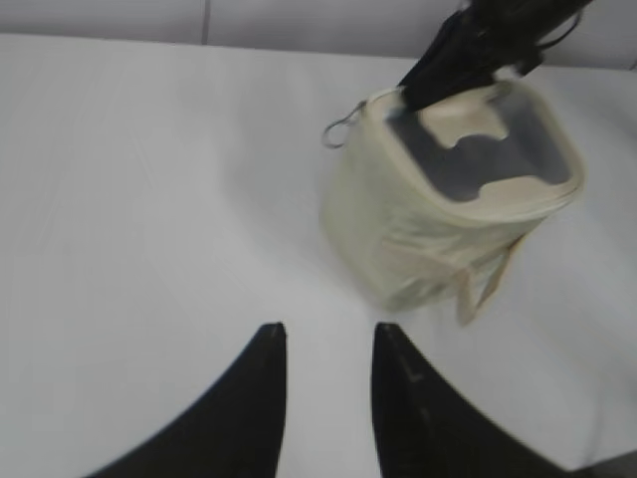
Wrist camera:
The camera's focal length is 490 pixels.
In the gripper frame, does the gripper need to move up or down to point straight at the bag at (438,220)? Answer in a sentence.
Move down.
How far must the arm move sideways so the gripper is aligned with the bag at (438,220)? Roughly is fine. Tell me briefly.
7 cm to the right.
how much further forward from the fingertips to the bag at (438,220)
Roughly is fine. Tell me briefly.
Approx. 19 cm.
